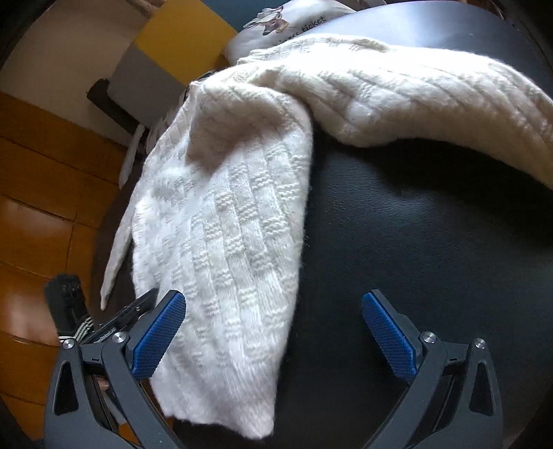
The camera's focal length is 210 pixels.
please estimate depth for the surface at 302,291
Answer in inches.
5.6
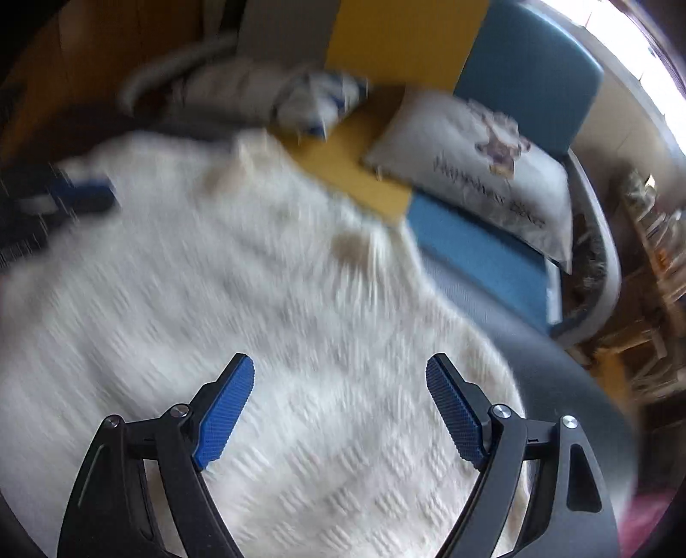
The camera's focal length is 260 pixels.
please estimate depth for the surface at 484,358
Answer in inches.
6.3
